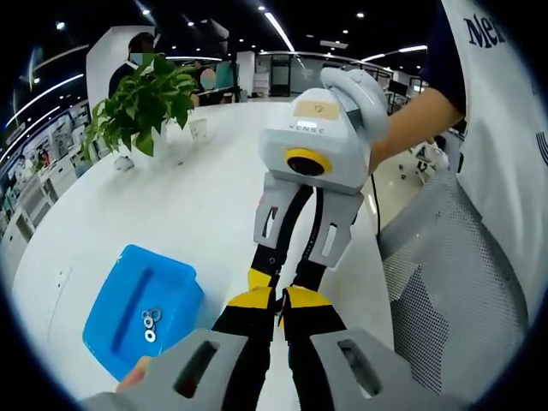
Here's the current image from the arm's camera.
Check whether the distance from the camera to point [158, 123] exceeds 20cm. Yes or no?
Yes
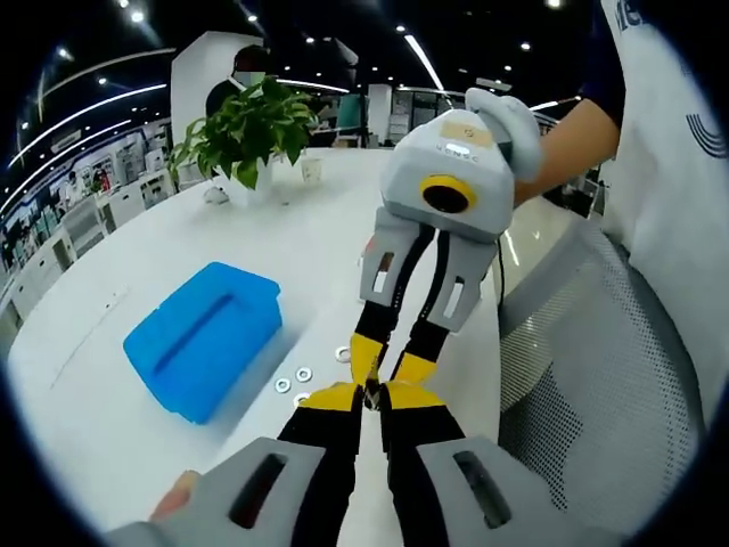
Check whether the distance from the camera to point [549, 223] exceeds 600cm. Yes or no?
No
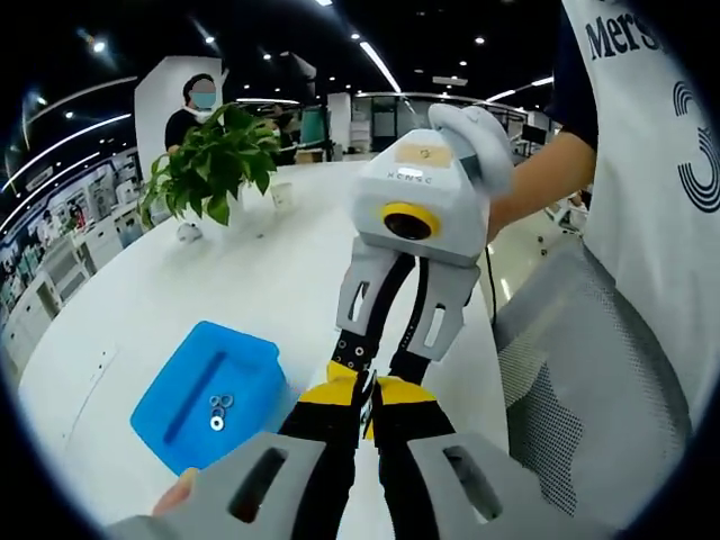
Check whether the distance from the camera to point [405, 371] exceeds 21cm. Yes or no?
No
